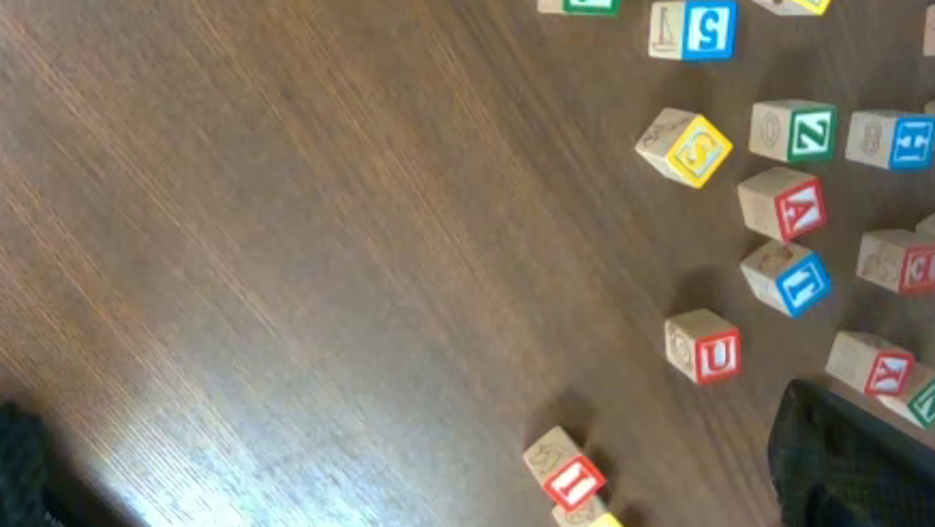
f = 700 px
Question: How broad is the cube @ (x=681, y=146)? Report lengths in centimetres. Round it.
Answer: roughly 4 centimetres

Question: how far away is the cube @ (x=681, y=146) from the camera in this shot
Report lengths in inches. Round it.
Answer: roughly 15 inches

